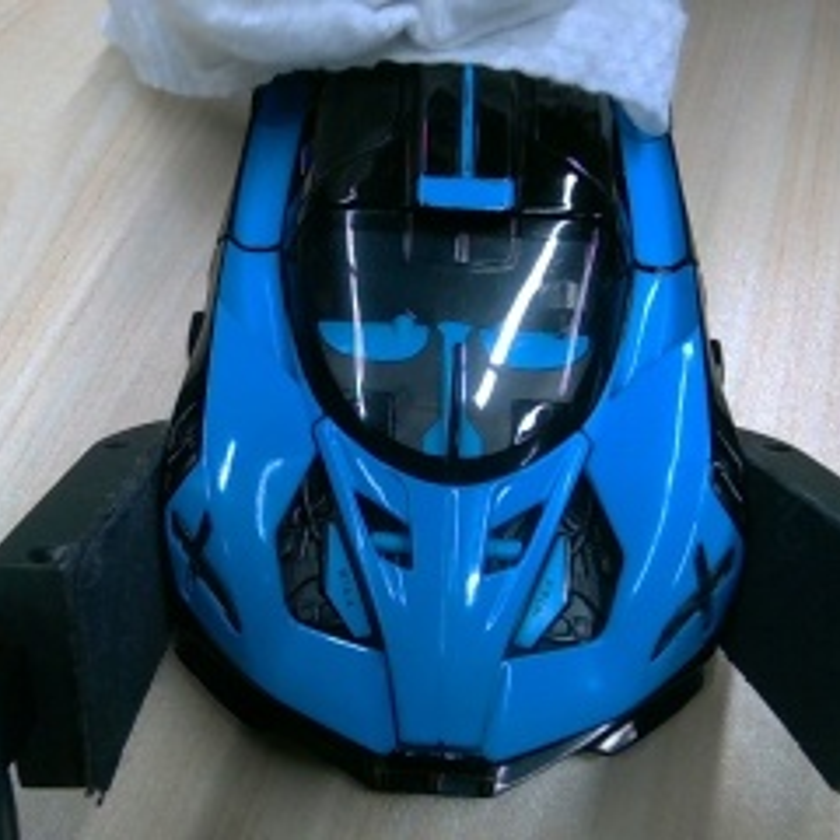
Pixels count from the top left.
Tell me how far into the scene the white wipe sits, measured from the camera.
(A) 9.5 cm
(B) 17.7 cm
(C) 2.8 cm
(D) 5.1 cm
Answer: A
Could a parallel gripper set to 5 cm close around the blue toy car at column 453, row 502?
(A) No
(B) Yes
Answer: A
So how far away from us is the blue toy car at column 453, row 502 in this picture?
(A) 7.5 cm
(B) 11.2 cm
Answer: A
